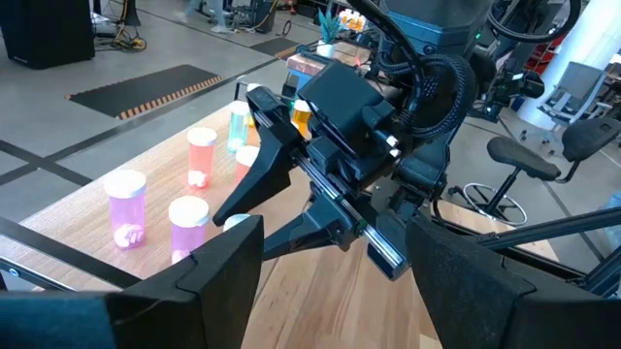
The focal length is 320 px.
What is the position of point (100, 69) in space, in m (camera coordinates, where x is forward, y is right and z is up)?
(2.992, -2.039, 1.037)

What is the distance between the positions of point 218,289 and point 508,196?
123.06 inches

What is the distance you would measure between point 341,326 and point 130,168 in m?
0.32

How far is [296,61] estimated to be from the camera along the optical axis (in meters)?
1.56

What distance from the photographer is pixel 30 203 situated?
1500 mm

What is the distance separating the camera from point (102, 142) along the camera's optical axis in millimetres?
2055

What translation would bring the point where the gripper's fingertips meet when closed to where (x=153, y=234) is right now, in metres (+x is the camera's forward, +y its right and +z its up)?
(0.165, -0.150, -0.031)

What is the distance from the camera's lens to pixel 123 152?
2010mm

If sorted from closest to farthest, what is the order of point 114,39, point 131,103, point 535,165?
1. point 535,165
2. point 131,103
3. point 114,39

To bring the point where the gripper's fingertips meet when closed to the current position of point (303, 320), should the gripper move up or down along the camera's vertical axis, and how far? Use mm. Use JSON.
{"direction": "down", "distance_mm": 167}

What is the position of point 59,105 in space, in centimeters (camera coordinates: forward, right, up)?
(229.8, -186.9, 53.2)

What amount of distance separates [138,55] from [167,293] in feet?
13.82

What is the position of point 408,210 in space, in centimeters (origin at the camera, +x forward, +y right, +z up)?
(58.6, 17.8, -6.3)

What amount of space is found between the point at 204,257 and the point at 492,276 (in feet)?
0.21

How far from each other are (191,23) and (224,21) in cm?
60.5

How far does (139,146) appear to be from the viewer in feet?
6.89

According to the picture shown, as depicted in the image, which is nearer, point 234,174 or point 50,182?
point 234,174

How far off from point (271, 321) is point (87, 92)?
2942 millimetres

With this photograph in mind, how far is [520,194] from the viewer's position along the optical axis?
108.97 inches

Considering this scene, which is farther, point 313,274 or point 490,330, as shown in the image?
point 313,274

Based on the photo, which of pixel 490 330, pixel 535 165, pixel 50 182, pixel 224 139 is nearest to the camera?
pixel 490 330

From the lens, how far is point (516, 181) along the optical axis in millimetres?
2973

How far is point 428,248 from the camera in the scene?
0.09 meters

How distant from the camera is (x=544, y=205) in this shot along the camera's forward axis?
2697mm

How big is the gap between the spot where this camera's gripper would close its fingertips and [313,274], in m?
0.39

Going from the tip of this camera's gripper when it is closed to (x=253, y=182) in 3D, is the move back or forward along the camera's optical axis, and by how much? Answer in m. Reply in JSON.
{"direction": "forward", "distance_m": 0.112}

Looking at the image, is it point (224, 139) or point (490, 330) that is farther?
point (224, 139)
